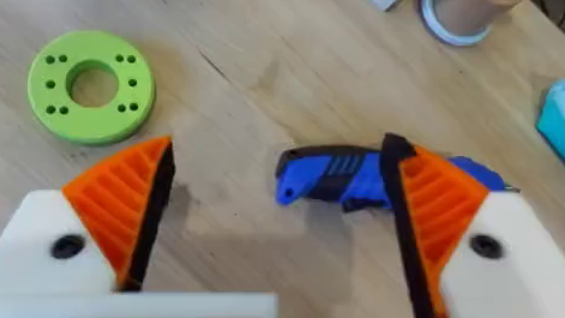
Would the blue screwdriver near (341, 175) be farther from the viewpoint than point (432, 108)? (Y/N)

N

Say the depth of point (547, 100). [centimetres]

45.2 cm

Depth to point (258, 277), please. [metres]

0.353 m

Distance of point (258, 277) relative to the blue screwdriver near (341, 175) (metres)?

0.104 m

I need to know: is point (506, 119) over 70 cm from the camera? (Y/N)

N

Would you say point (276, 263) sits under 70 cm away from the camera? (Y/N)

Y

